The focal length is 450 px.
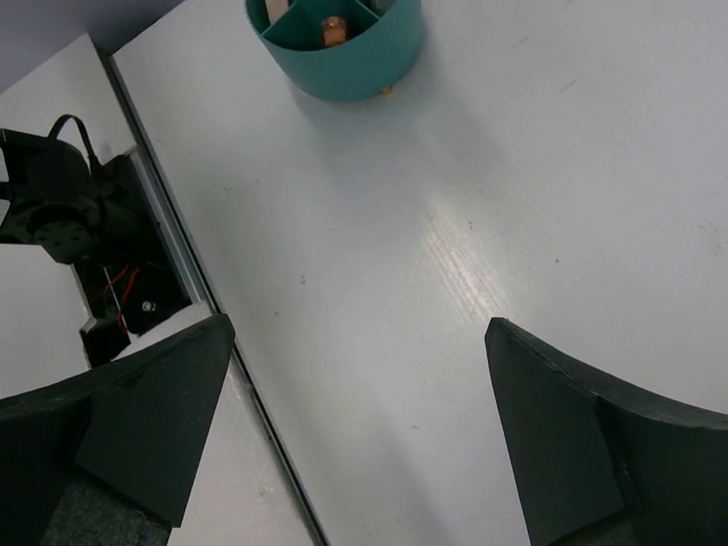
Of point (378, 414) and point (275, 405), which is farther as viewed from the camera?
point (275, 405)

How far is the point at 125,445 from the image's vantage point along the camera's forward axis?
8.8 cm

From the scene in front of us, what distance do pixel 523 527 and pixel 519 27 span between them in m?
0.432

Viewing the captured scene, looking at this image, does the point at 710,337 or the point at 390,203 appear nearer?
the point at 710,337

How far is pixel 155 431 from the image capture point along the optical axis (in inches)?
3.93

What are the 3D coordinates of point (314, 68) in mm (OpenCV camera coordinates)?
(-50, -170, 377)

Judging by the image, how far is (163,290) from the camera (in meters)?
0.444

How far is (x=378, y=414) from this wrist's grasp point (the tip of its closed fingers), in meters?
0.248

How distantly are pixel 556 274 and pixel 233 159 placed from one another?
0.336 m

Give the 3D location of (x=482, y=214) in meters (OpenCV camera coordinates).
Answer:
(0.095, -0.048, 0.389)

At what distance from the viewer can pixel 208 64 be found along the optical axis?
1.656ft

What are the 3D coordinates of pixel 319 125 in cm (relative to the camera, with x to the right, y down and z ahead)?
(-5.5, -14.5, 45.0)

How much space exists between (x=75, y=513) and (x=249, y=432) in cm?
34.2

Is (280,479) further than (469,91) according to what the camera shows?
No

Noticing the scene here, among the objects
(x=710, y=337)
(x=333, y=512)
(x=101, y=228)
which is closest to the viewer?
(x=710, y=337)

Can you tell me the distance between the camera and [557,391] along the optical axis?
92 mm

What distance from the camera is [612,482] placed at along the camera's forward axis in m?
0.071

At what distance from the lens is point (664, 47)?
0.382 m

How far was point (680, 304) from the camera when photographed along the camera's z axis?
0.337 metres

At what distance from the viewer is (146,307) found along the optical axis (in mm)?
443

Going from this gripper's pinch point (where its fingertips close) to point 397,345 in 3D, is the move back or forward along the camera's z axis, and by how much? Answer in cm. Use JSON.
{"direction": "forward", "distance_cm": 23.4}

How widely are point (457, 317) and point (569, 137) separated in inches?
7.27

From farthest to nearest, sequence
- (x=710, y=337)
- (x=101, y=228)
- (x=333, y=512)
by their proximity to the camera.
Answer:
(x=101, y=228) > (x=333, y=512) > (x=710, y=337)

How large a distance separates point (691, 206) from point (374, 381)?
29.1 centimetres

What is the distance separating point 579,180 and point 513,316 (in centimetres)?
12.9

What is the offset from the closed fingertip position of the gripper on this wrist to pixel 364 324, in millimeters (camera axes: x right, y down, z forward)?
(-2, 29, 245)

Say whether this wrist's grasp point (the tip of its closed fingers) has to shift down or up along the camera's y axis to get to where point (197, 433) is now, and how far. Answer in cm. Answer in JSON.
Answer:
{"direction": "down", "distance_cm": 2.7}
